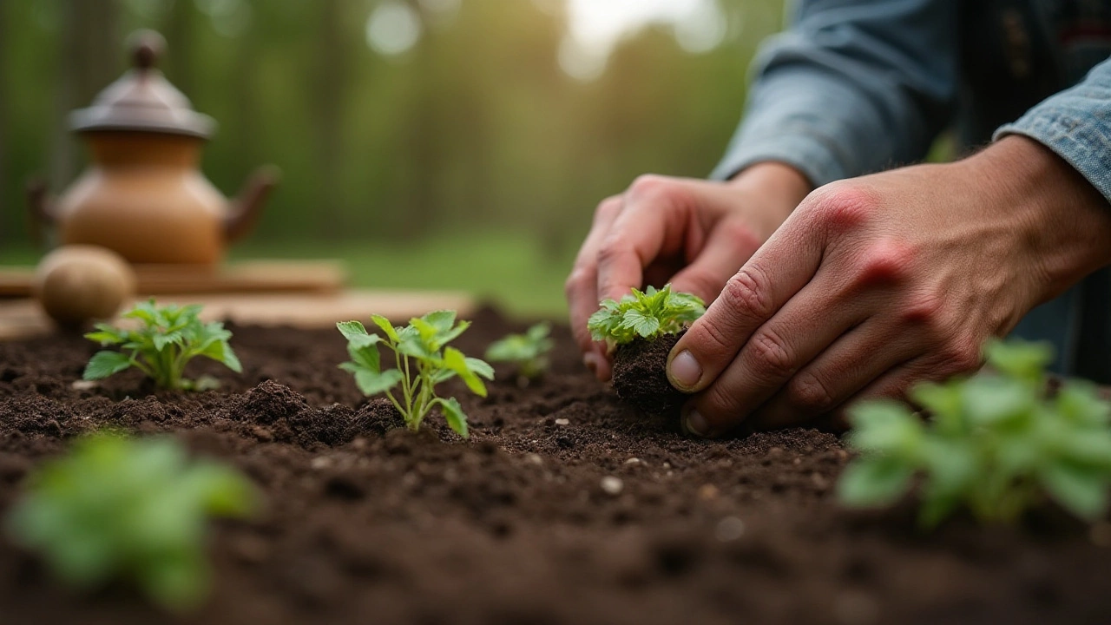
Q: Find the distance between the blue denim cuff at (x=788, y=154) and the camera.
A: approx. 27.6 inches
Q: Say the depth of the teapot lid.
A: approx. 38.2 inches
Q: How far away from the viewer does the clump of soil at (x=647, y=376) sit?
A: approx. 22.3 inches
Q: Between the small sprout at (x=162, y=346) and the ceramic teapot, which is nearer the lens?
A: the small sprout
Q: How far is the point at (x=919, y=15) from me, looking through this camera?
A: approx. 31.2 inches
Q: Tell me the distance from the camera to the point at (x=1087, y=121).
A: approx. 21.8 inches
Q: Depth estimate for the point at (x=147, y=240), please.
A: approx. 37.6 inches
